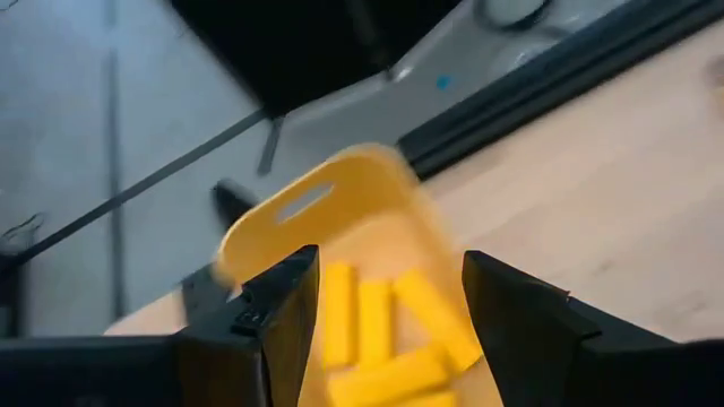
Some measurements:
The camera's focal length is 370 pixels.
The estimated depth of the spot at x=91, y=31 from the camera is 2.53 m.
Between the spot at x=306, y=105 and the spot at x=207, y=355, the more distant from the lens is the spot at x=306, y=105.
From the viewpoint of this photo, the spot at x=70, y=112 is 2.18 m away.
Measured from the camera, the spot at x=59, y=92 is 2.33 m away.
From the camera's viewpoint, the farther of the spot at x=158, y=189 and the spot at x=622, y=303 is the spot at x=158, y=189.
